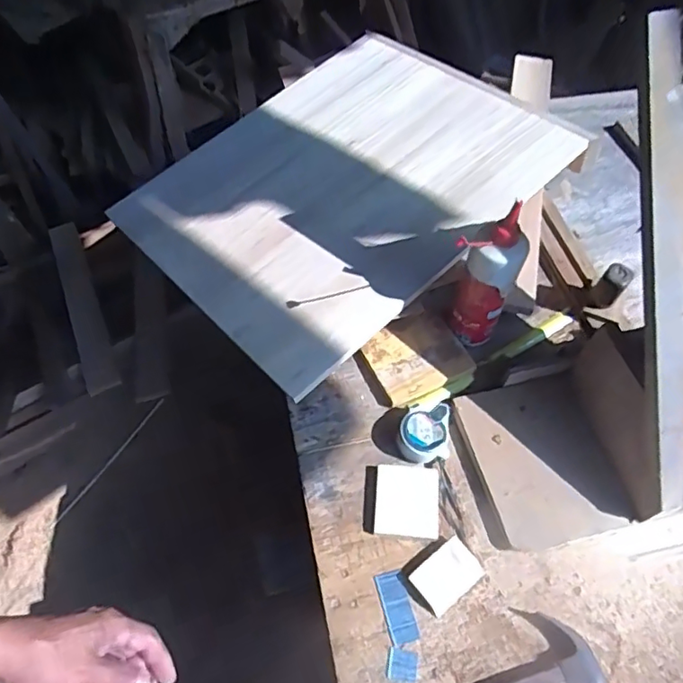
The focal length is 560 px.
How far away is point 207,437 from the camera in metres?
1.259

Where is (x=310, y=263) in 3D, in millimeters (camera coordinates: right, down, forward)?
(-44, -110, 790)

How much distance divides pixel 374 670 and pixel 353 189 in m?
0.642

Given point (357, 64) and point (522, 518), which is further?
point (357, 64)

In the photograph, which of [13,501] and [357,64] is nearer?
[357,64]

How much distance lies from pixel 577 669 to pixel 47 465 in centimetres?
109.5

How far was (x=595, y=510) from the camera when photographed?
0.648m

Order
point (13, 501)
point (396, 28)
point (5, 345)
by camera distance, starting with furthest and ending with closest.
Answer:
point (396, 28)
point (5, 345)
point (13, 501)

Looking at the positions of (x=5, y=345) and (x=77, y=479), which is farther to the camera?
(x=5, y=345)

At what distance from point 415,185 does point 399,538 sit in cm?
51.3

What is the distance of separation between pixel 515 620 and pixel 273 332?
1.416 feet

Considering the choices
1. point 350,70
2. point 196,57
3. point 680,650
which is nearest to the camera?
point 680,650

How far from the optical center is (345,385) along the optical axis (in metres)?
0.705

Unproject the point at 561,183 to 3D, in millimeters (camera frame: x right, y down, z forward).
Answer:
(368, -265, 934)

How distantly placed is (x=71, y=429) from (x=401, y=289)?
0.856 m

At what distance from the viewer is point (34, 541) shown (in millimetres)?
1190

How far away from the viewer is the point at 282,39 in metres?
1.970

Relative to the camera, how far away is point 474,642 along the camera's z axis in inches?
22.50

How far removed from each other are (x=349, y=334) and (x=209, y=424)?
2.132 ft

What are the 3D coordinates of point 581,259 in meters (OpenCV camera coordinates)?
(0.371, -0.127, 0.859)

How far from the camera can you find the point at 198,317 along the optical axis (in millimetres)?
1225

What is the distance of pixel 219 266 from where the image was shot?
798mm

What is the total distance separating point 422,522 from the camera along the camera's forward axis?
0.635 meters
